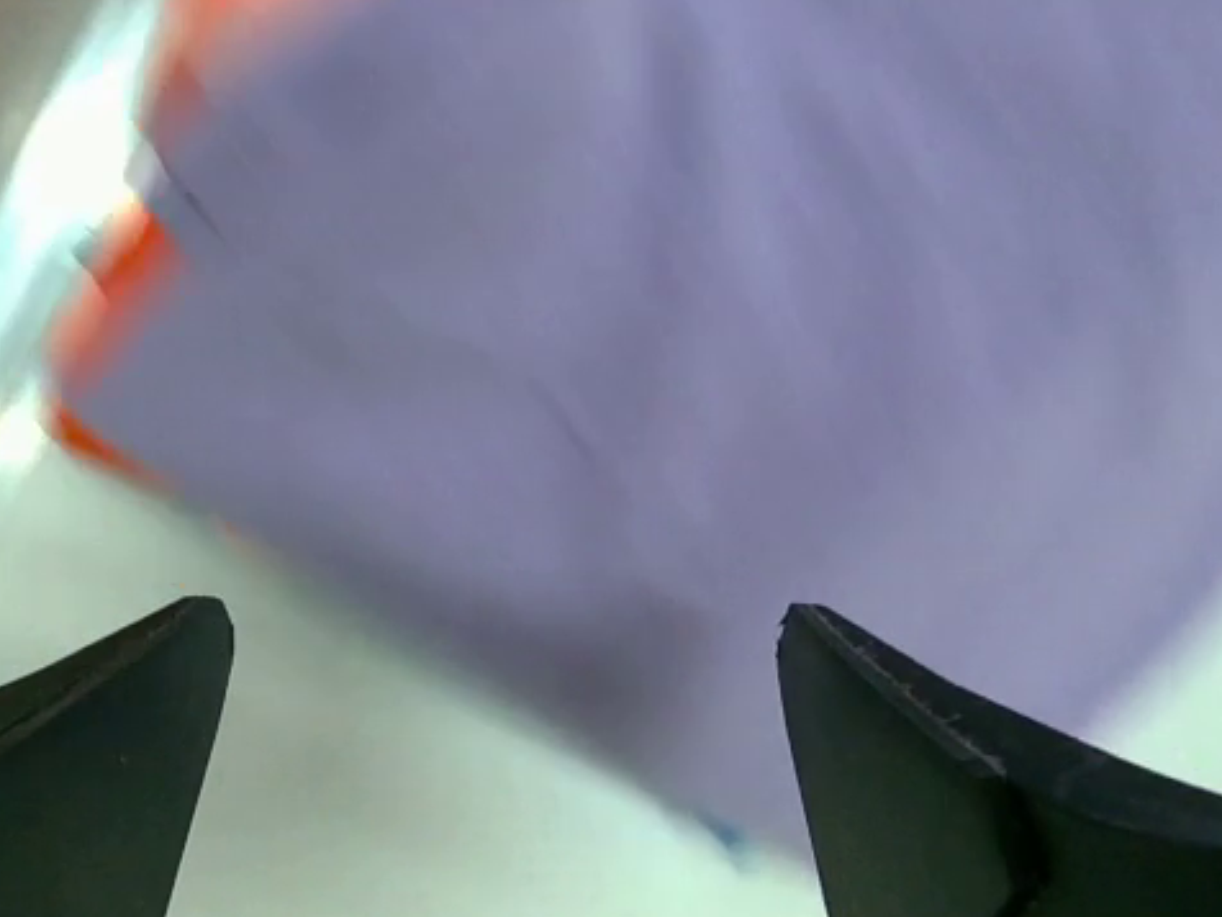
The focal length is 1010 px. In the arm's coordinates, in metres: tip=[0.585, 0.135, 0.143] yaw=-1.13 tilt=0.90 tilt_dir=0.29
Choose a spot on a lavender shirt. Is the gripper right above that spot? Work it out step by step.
Lavender shirt: at (712, 255)
Where the gripper would land: (433, 575)
Offset right in the image: about 0.074 m
Offset up in the image: about 0.086 m
Image right, in the arm's axes = (cos(yaw), sin(yaw)) = (cos(-1.13), sin(-1.13)) = (0.427, -0.904)
Image up, in the arm's axes = (-sin(yaw), cos(yaw)) = (0.904, 0.427)
Move = offset right * image right + offset up * image up = 0.074 * (0.427, -0.904) + 0.086 * (0.904, 0.427) = (0.109, -0.030) m
Target = tip + move = (0.585, 0.135) + (0.109, -0.030) = (0.694, 0.105) m
Distance to move = sqrt(0.109^2 + (-0.030)^2) = 0.113 m
Lined up (within 0.02 m)? 0.113 >= 0.02, so no
